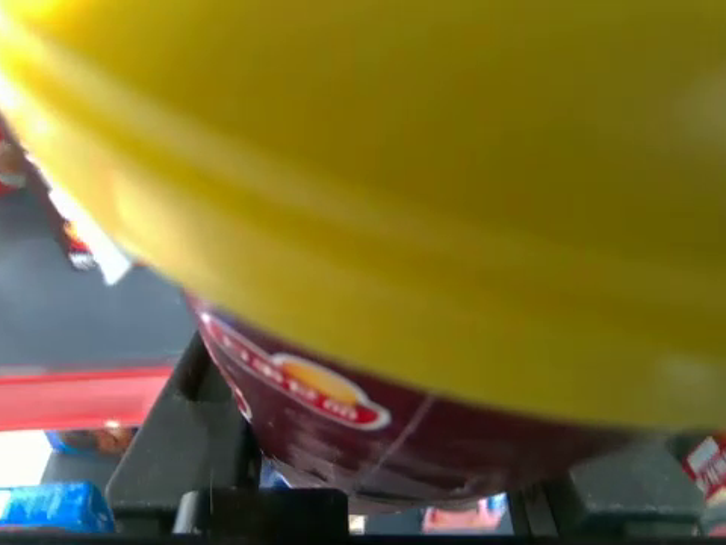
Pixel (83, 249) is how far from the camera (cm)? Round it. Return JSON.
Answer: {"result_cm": 34}
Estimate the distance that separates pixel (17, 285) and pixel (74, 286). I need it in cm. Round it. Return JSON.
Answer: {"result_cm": 4}
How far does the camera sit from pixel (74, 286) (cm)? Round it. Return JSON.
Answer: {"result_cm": 35}
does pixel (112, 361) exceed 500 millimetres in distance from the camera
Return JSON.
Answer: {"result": false}
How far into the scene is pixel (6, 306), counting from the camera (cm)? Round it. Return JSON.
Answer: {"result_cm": 33}
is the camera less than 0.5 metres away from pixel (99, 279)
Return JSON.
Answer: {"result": true}
